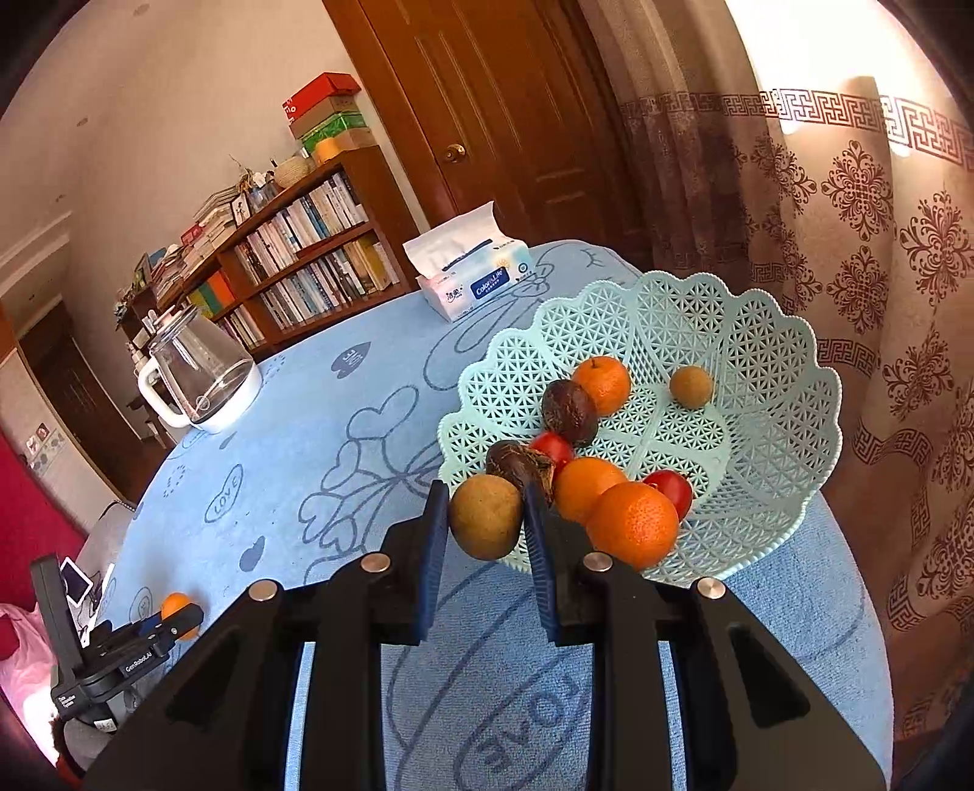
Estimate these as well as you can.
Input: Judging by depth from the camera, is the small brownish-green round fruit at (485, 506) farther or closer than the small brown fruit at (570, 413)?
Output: closer
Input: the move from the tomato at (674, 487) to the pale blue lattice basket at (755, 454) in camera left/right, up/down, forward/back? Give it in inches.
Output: right 2.3 inches, up 0.4 inches and forward 0.3 inches
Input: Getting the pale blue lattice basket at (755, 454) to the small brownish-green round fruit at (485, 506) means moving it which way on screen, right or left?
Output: left
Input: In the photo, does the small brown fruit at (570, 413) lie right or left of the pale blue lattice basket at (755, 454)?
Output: left
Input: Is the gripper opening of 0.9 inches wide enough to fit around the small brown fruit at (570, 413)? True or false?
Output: false
